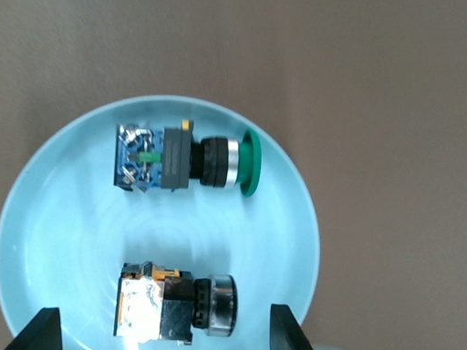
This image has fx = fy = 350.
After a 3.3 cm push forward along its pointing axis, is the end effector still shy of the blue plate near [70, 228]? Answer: Yes.
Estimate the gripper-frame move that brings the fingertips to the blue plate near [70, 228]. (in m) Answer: Left 0.061 m, up 0.029 m, forward 0.049 m.
